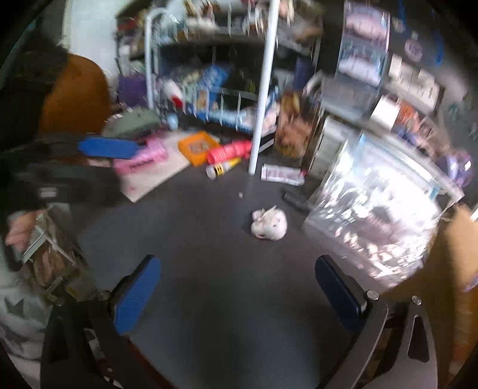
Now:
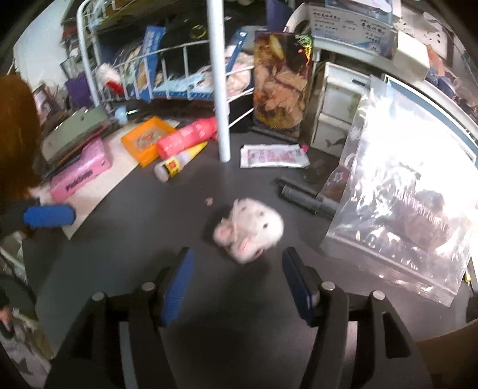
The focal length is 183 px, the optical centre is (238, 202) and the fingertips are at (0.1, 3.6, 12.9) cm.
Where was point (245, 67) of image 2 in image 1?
[274, 112]
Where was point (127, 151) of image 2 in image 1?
[181, 152]
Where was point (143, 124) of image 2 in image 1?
[194, 135]
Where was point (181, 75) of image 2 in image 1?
[231, 110]
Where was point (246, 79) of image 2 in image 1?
[272, 120]
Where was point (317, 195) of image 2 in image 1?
[304, 201]
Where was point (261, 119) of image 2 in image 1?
[278, 149]
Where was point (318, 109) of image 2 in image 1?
[315, 149]
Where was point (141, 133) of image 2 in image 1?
[193, 141]
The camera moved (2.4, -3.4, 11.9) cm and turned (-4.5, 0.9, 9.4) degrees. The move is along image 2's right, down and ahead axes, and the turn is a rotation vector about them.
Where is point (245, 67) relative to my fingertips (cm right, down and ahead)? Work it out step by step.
In image 1: (274, 112)
Lens distortion: too large to triangulate
Estimated depth ≈ 18.5 cm
Right of the camera ≈ 0.9 cm
Down from the camera ≈ -16.9 cm
Offset = (right, down, depth) - fingertips = (0.9, -16.9, 18.5) - (0.1, 3.6, 12.9) = (0.8, -20.5, 5.6) cm
Would the fingertips close on that exact spot? no
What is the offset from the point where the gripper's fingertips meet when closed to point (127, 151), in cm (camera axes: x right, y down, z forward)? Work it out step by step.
In image 1: (181, 152)
Lens distortion: too large to triangulate
Estimated depth ≈ 23.7 cm
Right of the camera ≈ -17.0 cm
Down from the camera ≈ -7.7 cm
Offset = (right, down, depth) - fingertips = (-17.0, -7.7, 23.7) - (0.1, 3.6, 12.9) = (-17.1, -11.3, 10.8) cm
Would the fingertips close on that exact spot? no
